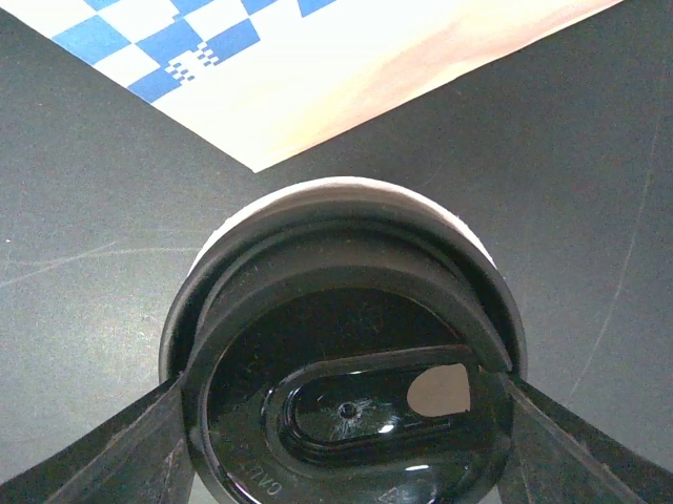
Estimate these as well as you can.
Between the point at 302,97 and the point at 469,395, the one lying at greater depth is the point at 302,97.
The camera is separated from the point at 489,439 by 0.091 metres.
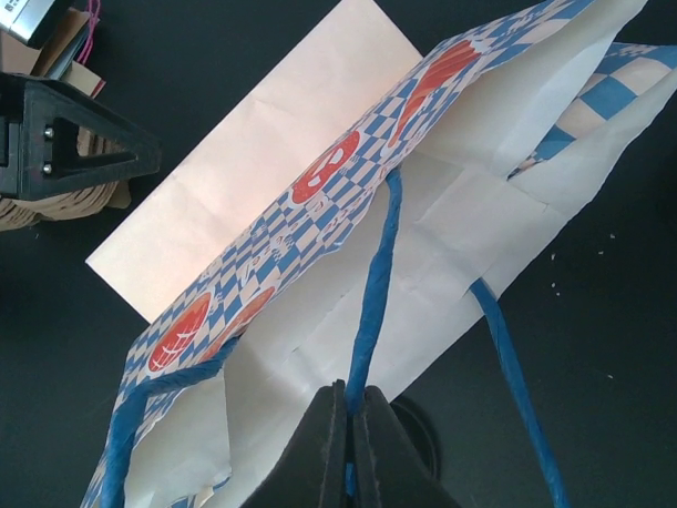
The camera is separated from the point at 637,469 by 0.258 metres.
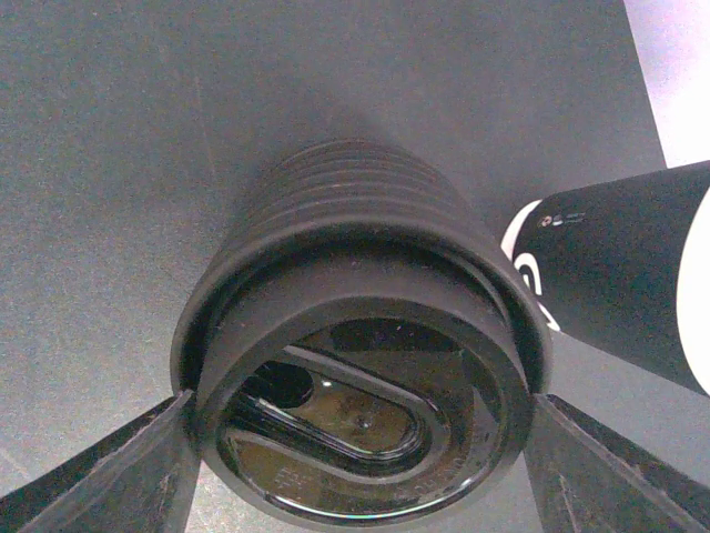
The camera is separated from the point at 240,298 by 0.093 metres.
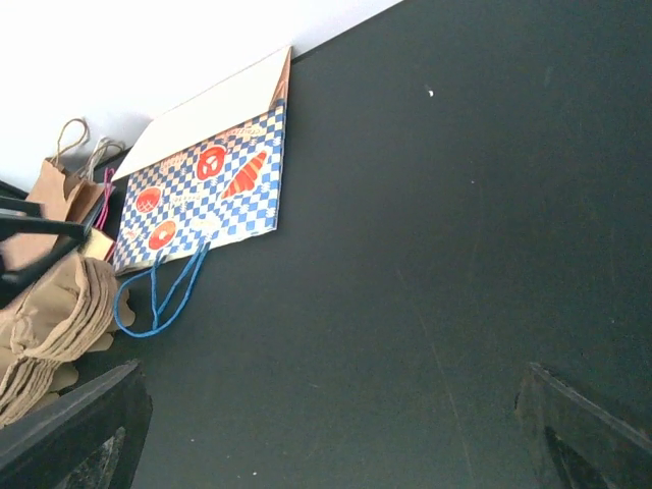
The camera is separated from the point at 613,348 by 0.230 metres.
